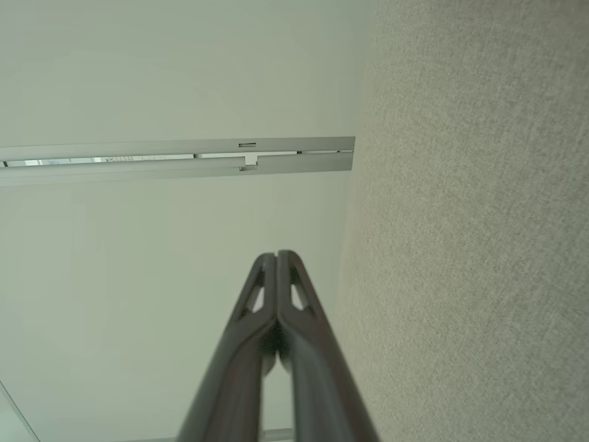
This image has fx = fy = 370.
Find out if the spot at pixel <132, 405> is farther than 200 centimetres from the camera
no
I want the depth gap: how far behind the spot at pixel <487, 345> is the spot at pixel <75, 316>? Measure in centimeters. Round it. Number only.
64
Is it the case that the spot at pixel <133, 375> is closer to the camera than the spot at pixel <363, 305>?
no
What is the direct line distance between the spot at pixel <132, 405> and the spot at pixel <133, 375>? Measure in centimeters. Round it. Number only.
13
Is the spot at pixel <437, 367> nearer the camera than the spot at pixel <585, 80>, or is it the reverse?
spot at pixel <585, 80>
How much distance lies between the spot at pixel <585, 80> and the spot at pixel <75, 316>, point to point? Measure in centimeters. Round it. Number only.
98
